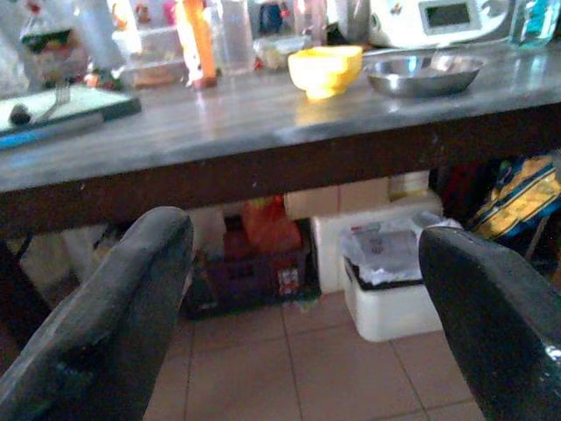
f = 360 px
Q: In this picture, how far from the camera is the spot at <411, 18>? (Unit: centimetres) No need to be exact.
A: 76 centimetres.
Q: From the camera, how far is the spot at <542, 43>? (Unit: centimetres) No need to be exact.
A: 66 centimetres.
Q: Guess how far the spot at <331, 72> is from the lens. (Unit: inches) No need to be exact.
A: 18 inches.
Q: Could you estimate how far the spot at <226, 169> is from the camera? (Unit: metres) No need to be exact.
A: 0.44 metres.
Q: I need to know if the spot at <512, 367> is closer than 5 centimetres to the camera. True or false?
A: False.
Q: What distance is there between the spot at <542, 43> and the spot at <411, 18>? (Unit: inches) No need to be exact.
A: 10 inches.
